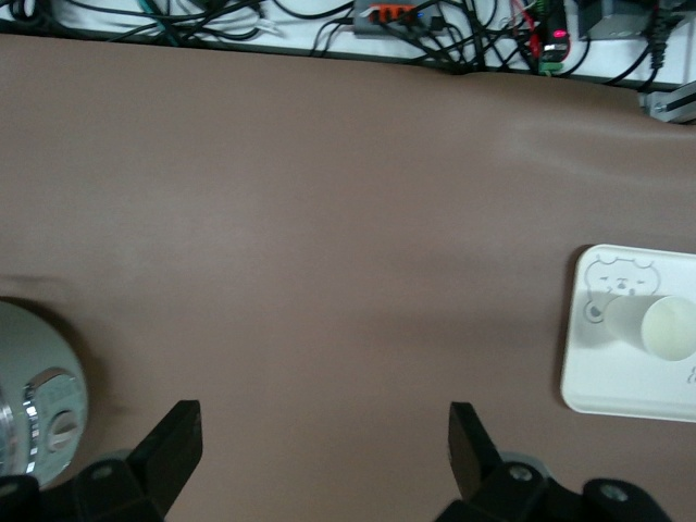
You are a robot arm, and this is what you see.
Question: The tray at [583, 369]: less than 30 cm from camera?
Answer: No

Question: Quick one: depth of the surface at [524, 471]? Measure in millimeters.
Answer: 105 mm, roughly.

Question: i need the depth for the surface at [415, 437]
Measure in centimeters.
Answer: It's about 54.6 cm away.

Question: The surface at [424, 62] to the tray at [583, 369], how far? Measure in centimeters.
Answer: Approximately 44.8 cm.

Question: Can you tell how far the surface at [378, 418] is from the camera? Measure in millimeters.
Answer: I'd say 543 mm.

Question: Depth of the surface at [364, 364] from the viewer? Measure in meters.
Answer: It's 0.539 m away.

